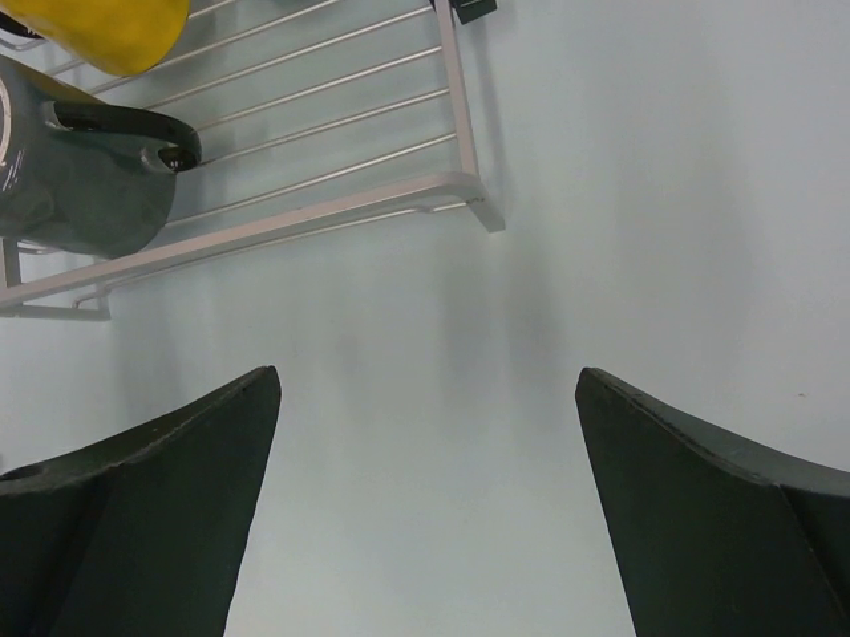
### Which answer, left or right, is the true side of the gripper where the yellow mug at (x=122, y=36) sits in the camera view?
Left.

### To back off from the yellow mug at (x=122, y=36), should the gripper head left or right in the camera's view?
Right.

